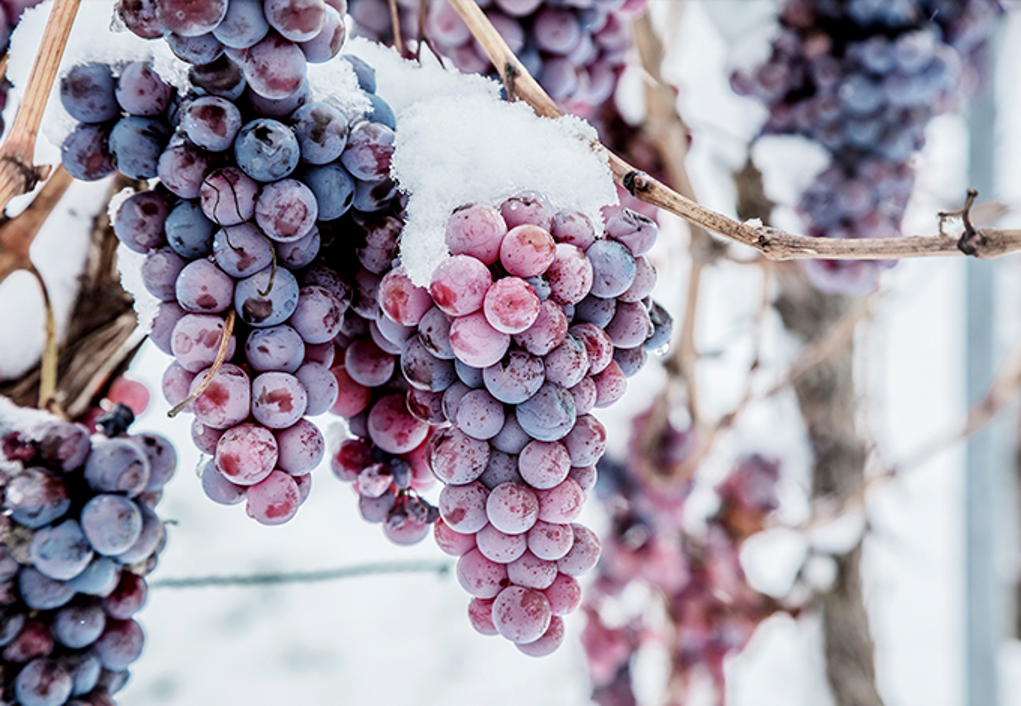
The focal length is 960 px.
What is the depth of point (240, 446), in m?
0.20
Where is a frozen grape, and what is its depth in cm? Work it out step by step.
Position in the image: (222, 397)
Endpoints: (206, 424), (240, 368)
Apparent size = √((240 - 206)² + (424 - 368)²) = 66 px
True size ≈ 1.4 cm
Depth = focal length · true size / apparent size = 960 · 1.4 / 66 = 20.4 cm
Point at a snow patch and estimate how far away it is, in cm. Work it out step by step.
Position in the image: (487, 167)
Endpoints: (397, 179), (601, 155)
Apparent size = √((601 - 397)² + (179 - 155)²) = 205 px
True size ≈ 4.7 cm
Depth = focal length · true size / apparent size = 960 · 4.7 / 205 = 22.0 cm
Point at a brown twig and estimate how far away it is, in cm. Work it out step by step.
Position in the image: (210, 370)
Endpoints: (171, 418), (233, 310)
Apparent size = √((233 - 171)² + (418 - 310)²) = 125 px
True size ≈ 2.6 cm
Depth = focal length · true size / apparent size = 960 · 2.6 / 125 = 20.0 cm
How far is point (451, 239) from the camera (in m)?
0.21
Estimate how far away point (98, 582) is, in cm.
24.8
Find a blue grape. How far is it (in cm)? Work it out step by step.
Position in the image: (266, 149)
Endpoints: (237, 134), (296, 165)
Apparent size = √((296 - 237)² + (165 - 134)²) = 67 px
True size ≈ 1.4 cm
Depth = focal length · true size / apparent size = 960 · 1.4 / 67 = 20.1 cm
